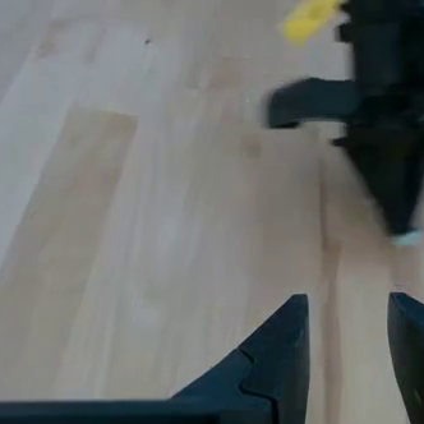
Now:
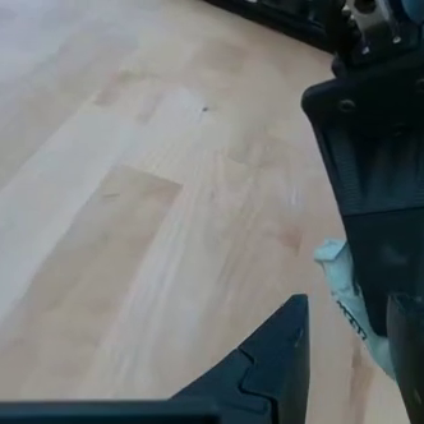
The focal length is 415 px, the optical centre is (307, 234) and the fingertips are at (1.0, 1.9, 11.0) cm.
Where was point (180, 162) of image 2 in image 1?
[133, 96]
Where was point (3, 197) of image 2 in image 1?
out of view
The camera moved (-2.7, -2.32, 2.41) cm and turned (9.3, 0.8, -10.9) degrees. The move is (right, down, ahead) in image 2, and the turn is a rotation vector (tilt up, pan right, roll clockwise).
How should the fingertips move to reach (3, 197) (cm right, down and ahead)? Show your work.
Same point in image 1: out of view, so can't triangulate
Depth: about 24.0 cm
Right of the camera: about -17.8 cm
Down from the camera: about -2.2 cm
Offset = (right, down, depth) - fingertips = (-17.8, -2.2, 24.0) - (1.0, 1.9, 11.0) = (-18.8, -4.1, 13.0) cm
Between the fingers? no
